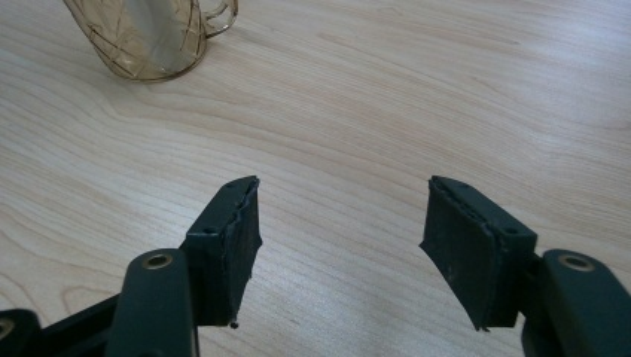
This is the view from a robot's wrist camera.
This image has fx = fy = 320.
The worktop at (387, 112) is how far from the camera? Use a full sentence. The distance between the lens and the worktop at (387, 112) is 20.3 centimeters.
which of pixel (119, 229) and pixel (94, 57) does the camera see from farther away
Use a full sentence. Between pixel (119, 229) and pixel (94, 57), the greater distance from the camera belongs to pixel (94, 57).
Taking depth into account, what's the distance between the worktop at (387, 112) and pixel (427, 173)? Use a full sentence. The straight-line distance between the worktop at (387, 112) and pixel (427, 173) is 4.9 centimeters.
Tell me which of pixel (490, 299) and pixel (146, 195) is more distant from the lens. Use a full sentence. Seen from the camera, of pixel (490, 299) and pixel (146, 195) the further one is pixel (146, 195).
